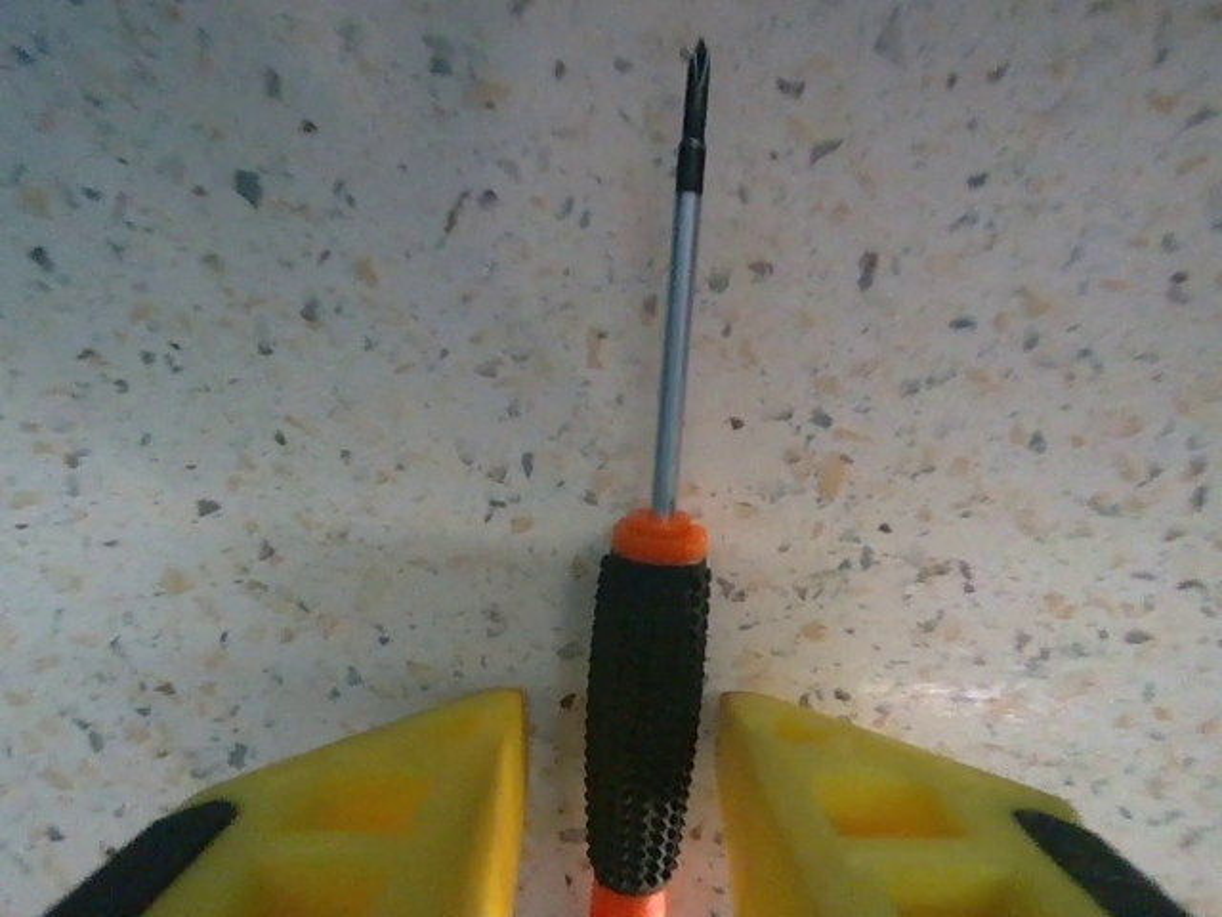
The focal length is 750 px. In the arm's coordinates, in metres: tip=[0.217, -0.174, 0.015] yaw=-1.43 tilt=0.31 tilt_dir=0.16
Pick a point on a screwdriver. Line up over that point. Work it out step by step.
Screwdriver: at (652, 602)
Where the gripper would land: (621, 730)
Gap right in the picture ≈ 0.004 m
Gap up in the picture ≈ 0.020 m
Picture right, in the arm's axes = (cos(yaw), sin(yaw)) = (cos(-1.43), sin(-1.43)) = (0.140, -0.990)
Picture up, in the arm's axes = (-sin(yaw), cos(yaw)) = (0.990, 0.140)
Move = gap right × picture right + gap up × picture up = 0.004 × (0.140, -0.990) + 0.020 × (0.990, 0.140) = (0.020, -0.001) m
Target = tip + move = (0.217, -0.174) + (0.020, -0.001) = (0.237, -0.175) m
Distance to move = √(0.020² + (-0.001)²) = 0.02002 m
Lined up to begin with (within 0.02 m)? 0.02002 ≥ 0.02, so no
